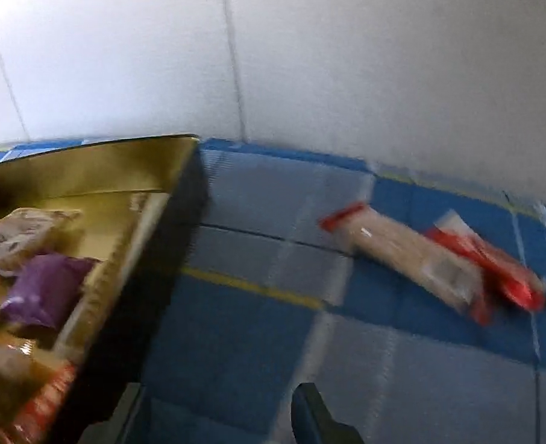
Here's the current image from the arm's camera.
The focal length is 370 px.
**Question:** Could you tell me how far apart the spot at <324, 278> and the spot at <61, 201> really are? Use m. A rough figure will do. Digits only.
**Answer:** 0.25

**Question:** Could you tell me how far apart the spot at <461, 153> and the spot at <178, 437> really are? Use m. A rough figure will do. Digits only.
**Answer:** 0.35

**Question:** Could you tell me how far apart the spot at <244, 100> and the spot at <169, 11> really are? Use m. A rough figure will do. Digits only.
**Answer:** 0.13

